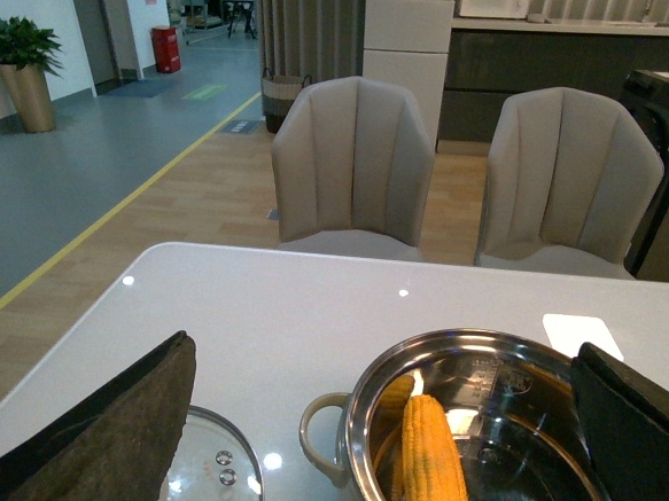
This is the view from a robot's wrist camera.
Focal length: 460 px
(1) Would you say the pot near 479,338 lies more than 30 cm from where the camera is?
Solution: Yes
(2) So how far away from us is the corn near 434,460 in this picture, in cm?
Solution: 32.1 cm
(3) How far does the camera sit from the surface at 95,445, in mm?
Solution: 66 mm
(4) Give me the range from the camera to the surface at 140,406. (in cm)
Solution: 7.6 cm
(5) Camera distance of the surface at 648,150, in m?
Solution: 1.187 m
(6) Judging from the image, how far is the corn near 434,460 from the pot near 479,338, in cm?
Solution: 12.9 cm
